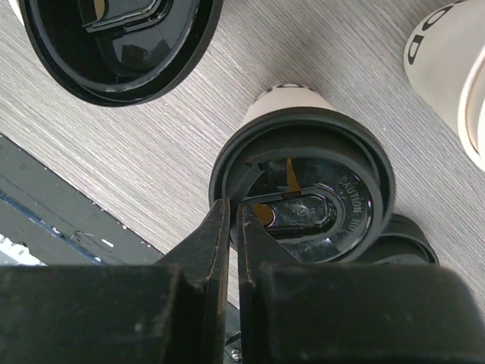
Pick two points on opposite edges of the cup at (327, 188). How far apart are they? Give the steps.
Real size ~ 8.1 cm
Endpoints: (237, 131), (385, 226)
Size in the image = sqrt((385 - 237)**2 + (226 - 131)**2) = 176 px
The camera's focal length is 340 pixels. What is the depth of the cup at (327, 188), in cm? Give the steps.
Depth = focal length * real size / size in the image = 340 * 8.1 / 176 = 15.6 cm
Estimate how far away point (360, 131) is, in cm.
14.3
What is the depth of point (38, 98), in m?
0.273
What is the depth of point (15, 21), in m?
0.246
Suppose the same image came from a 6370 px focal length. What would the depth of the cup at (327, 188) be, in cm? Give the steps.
Depth = focal length * real size / size in the image = 6370 * 8.1 / 176 = 293.2 cm
